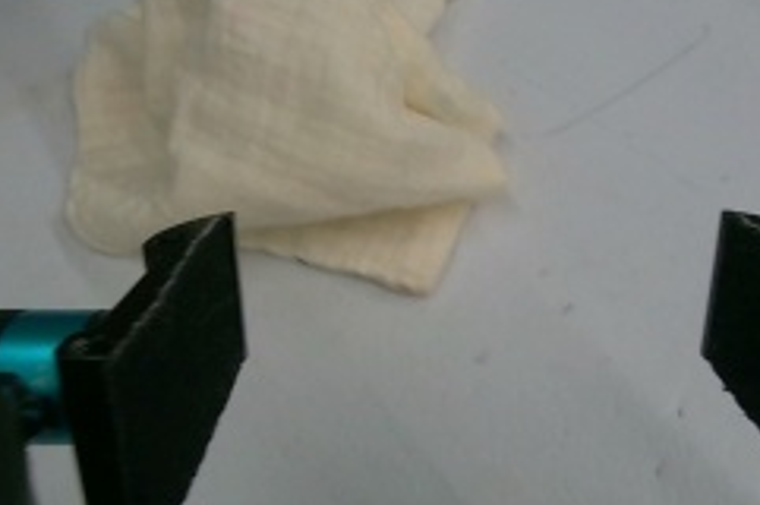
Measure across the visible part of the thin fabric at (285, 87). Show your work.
True span ≈ 16.3 cm
Edge pixels: (82, 60), (497, 116)
Span in the image = √((497 - 82)² + (116 - 60)²) = 419 px
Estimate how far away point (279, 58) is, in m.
0.195
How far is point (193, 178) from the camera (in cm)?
19.4
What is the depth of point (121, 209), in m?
0.208
